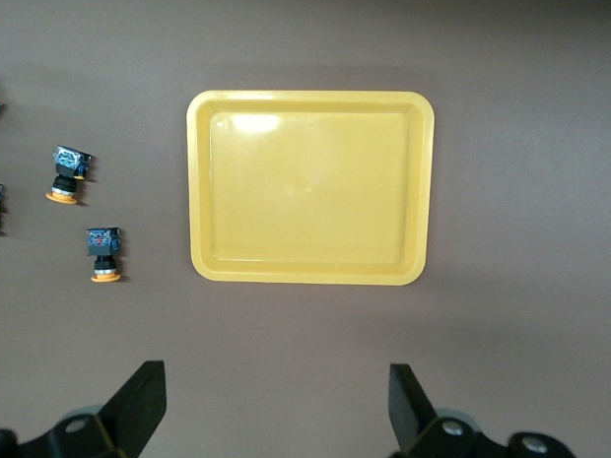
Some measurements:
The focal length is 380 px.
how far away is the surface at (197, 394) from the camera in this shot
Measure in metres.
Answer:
0.609 m
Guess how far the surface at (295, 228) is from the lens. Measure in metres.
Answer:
0.563 m
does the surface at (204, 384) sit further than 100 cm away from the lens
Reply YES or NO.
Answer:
NO
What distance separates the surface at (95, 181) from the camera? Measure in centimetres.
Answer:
56.9 cm
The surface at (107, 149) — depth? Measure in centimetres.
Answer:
56.1 cm
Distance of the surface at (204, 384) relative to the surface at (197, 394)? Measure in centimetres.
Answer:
2.1 cm
